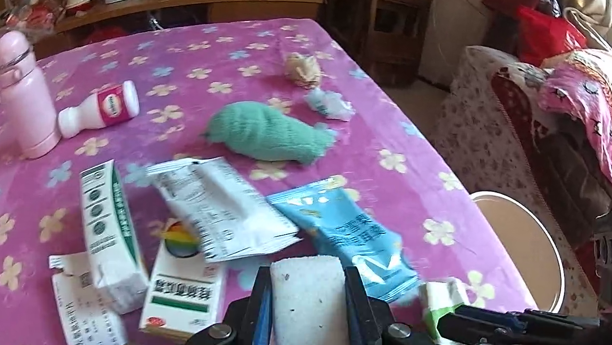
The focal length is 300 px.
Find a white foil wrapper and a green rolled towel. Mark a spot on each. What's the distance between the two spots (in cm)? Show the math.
White foil wrapper: pixel (224, 207), depth ≈ 21.3 cm
Green rolled towel: pixel (272, 132), depth ≈ 28.6 cm
Gap in the image plane ≈ 7.7 cm
Depth gap = 28.6 − 21.3 = 7.3 cm
Straight-line distance = √(gap in the image plane² + depth gap²) = √(7.7² + 7.3²) = 10.6 cm
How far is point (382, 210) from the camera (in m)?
0.289
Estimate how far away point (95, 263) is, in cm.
15.5
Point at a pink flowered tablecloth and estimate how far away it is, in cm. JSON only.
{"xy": [401, 120], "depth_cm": 41.2}
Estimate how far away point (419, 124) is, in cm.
125.3
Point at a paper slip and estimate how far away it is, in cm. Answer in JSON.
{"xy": [89, 332], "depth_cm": 15.1}
